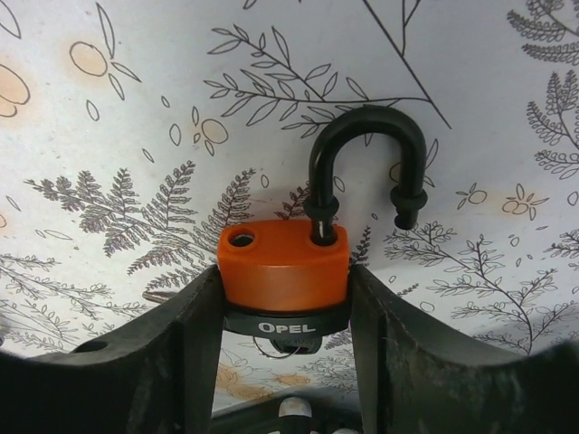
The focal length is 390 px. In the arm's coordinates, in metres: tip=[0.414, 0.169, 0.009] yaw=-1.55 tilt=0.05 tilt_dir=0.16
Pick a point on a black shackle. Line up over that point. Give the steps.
Black shackle: at (368, 119)
Where the gripper would land: (286, 269)
Offset right in the picture ≈ 0.021 m
Offset up in the picture ≈ 0.068 m
Picture right, in the arm's axes = (cos(yaw), sin(yaw)) = (cos(-1.55), sin(-1.55)) = (0.021, -1.000)
Picture up, in the arm's axes = (-sin(yaw), cos(yaw)) = (1.000, 0.021)
Move = offset right * picture right + offset up * picture up = 0.021 * (0.021, -1.000) + 0.068 * (1.000, 0.021) = (0.068, -0.020) m
New position = tip + move = (0.414, 0.169) + (0.068, -0.020) = (0.482, 0.149) m
Distance to move = sqrt(0.068^2 + (-0.020)^2) = 0.071 m
Lined up to begin with (within 0.02 m)? 0.071 >= 0.02, so no
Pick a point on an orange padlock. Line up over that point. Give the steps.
Orange padlock: at (283, 257)
Where the gripper would land: (286, 269)
Offset right in the picture ≈ 0.000 m
Offset up in the picture ≈ 0.025 m
Picture right, in the arm's axes = (cos(yaw), sin(yaw)) = (cos(-1.55), sin(-1.55)) = (0.021, -1.000)
Picture up, in the arm's axes = (-sin(yaw), cos(yaw)) = (1.000, 0.021)
Move = offset right * picture right + offset up * picture up = 0.000 * (0.021, -1.000) + 0.025 * (1.000, 0.021) = (0.025, 0.001) m
New position = tip + move = (0.414, 0.169) + (0.025, 0.001) = (0.439, 0.170) m
Distance to move = sqrt(0.025^2 + 0.001^2) = 0.025 m
Lined up to begin with (within 0.02 m)? 0.025 >= 0.02, so no
